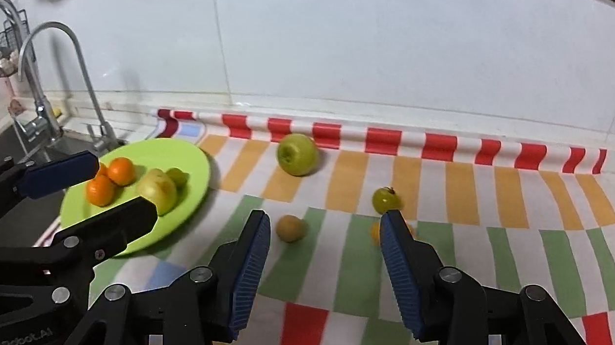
Input: Across, is the green apple at (297,151) bigger than 21 mm?
Output: Yes
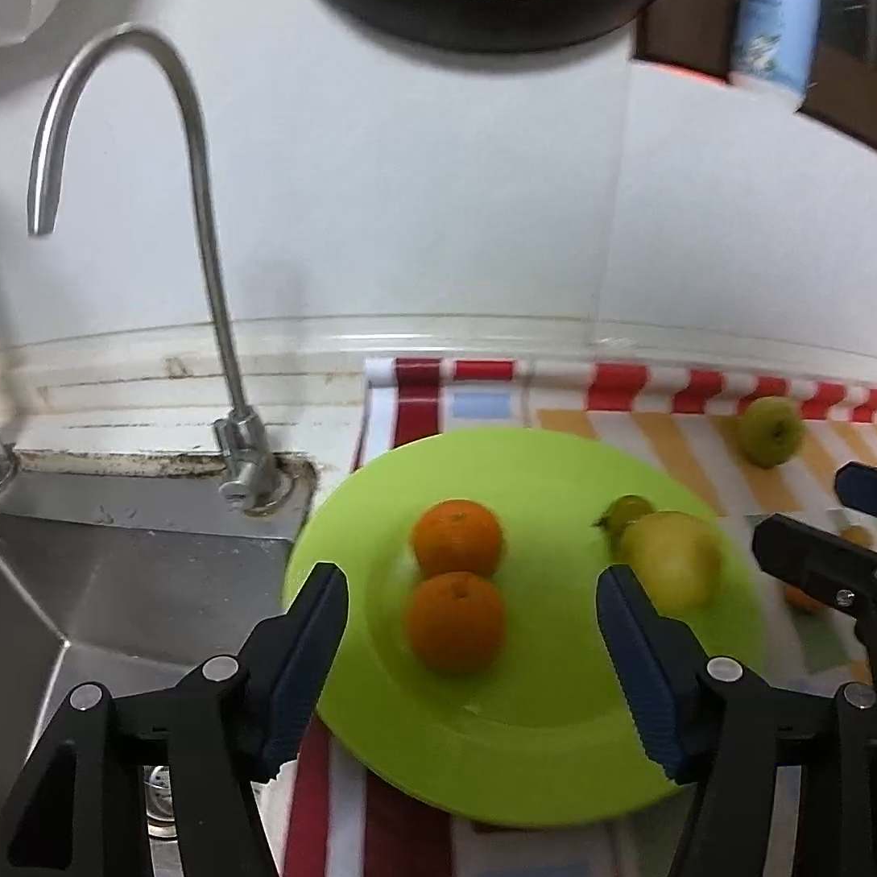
Input: Across, is the large orange at (457,610) bigger than 68 mm?
Output: No
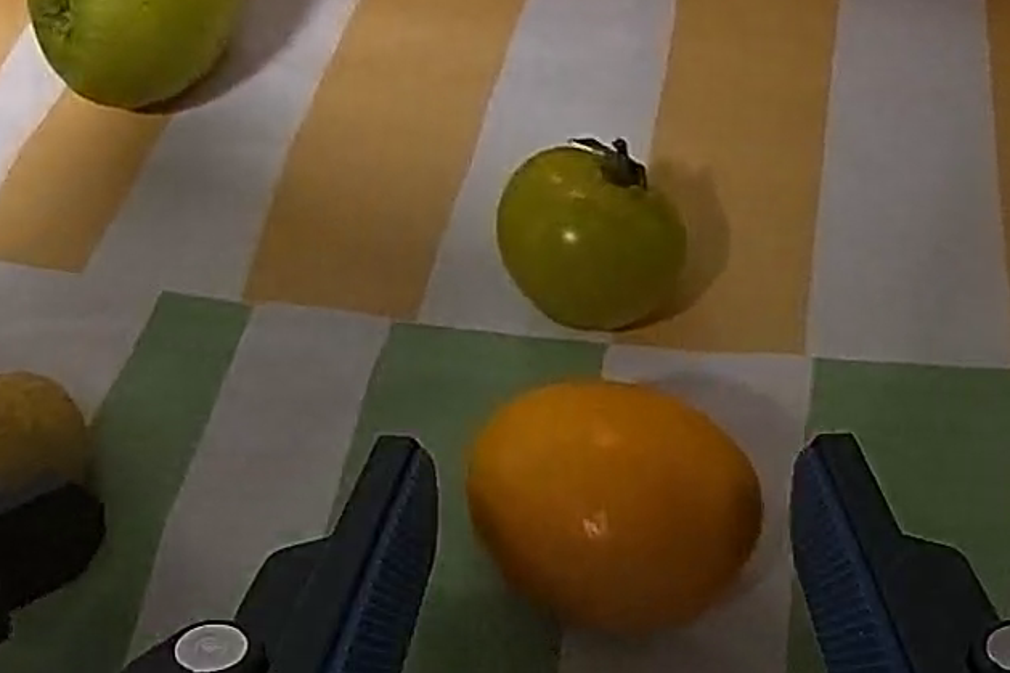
Input: Across, is the orange fruit at (612,498) bigger than 60 mm?
Output: No
